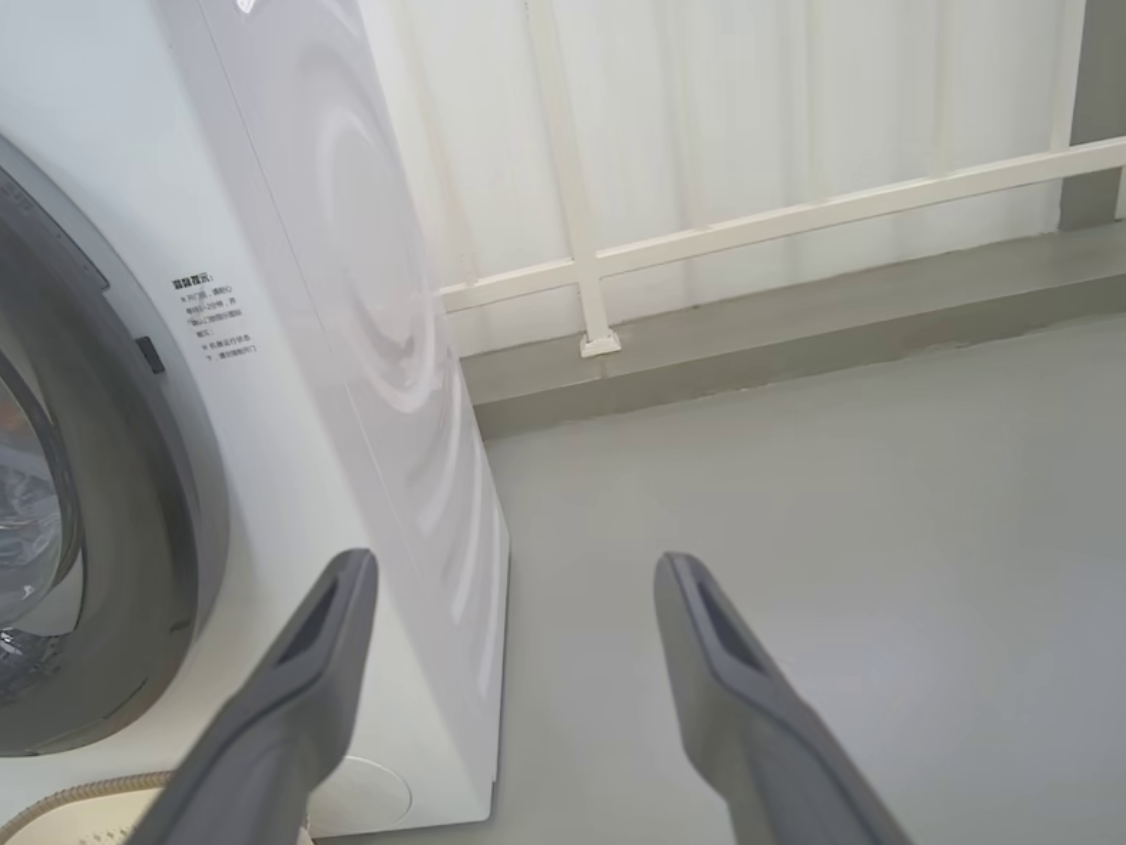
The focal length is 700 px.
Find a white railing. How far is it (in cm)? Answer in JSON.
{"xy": [606, 262], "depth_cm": 126.7}
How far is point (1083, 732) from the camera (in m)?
0.561
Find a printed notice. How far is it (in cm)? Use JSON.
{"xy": [212, 305], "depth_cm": 37.7}
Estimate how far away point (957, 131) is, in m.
1.154
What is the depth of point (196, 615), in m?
0.435
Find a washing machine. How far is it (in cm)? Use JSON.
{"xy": [20, 381], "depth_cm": 37.0}
